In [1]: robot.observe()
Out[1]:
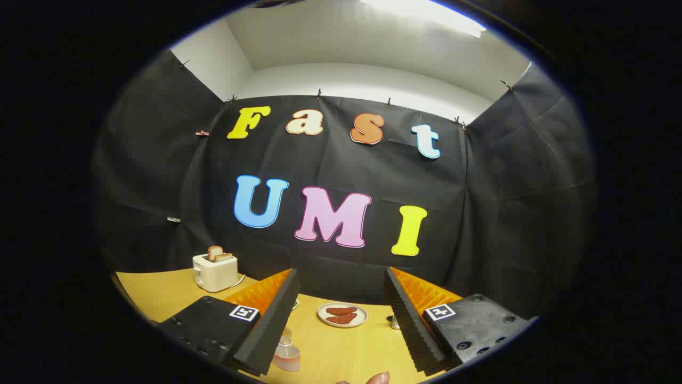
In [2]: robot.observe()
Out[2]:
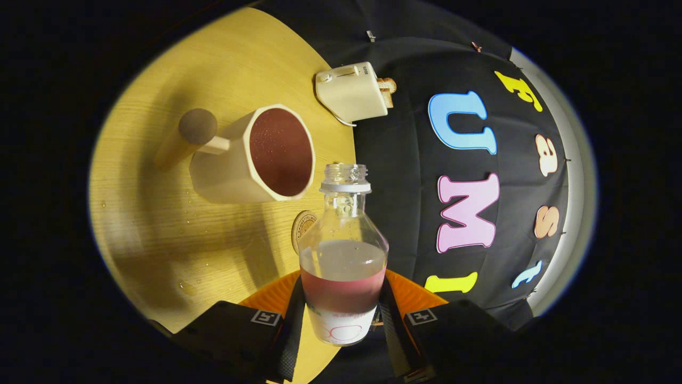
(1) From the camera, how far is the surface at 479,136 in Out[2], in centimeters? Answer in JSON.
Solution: {"answer_cm": 51.3}
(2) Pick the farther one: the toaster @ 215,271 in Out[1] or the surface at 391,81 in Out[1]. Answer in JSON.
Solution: {"answer": "surface at 391,81 in Out[1]"}
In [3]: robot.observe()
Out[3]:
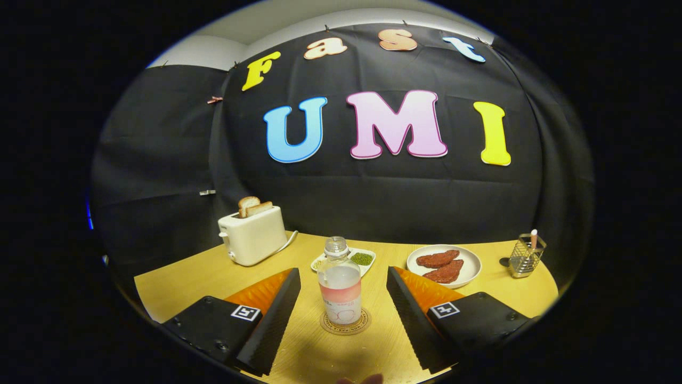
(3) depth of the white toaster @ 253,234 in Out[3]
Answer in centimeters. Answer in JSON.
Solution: {"answer_cm": 44.5}
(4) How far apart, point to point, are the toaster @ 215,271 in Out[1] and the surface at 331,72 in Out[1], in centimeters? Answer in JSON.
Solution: {"answer_cm": 187.4}
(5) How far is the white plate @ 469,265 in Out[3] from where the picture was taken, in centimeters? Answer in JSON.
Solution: {"answer_cm": 33.8}
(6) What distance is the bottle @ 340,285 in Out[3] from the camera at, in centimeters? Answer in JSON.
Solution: {"answer_cm": 17.2}
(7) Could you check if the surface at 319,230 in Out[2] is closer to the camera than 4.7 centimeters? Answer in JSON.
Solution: {"answer": false}
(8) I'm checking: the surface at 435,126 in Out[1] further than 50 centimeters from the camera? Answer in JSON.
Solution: {"answer": true}
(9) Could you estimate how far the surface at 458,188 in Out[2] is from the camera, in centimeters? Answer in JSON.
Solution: {"answer_cm": 57.8}
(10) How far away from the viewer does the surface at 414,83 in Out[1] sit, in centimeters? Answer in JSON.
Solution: {"answer_cm": 120.9}
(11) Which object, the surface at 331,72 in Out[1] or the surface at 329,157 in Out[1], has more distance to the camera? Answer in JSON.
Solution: {"answer": "surface at 331,72 in Out[1]"}
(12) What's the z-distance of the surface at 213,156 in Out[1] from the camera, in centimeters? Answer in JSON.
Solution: {"answer_cm": 91.1}
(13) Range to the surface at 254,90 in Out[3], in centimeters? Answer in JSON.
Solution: {"answer_cm": 70.2}
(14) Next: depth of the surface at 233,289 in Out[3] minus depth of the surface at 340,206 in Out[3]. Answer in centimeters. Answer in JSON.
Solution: {"answer_cm": -36.1}
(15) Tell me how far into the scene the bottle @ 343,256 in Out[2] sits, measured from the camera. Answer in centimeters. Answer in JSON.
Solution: {"answer_cm": 9.3}
